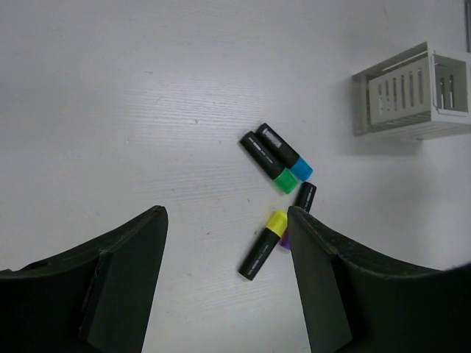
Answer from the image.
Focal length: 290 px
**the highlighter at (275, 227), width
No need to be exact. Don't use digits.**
twenty-six millimetres

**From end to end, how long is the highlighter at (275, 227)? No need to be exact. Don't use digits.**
one hundred five millimetres

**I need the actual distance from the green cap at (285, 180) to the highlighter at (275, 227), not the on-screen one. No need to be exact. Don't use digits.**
sixty-eight millimetres

